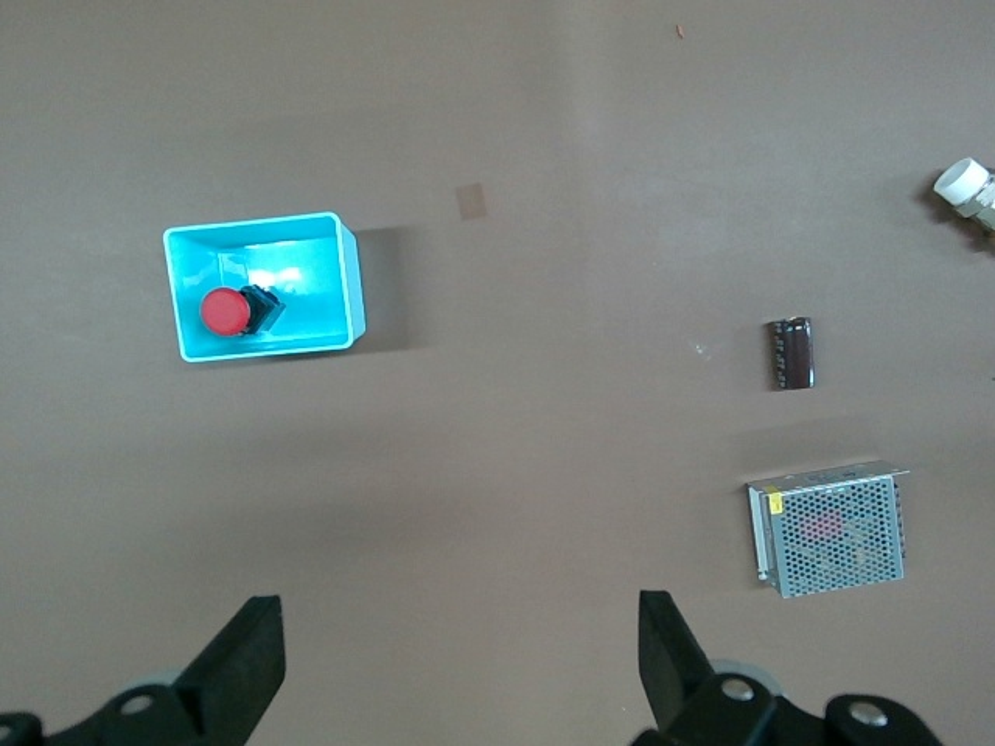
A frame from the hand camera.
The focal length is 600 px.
Side offset from my fingertips to the red button, in mm?
left: 210

how far till the fingertips are even with the red button
Give it in mm.
322

I'd like to know the vertical offset, gripper frame, from my fingers' line to the red button. Give it in mm.
up: 89

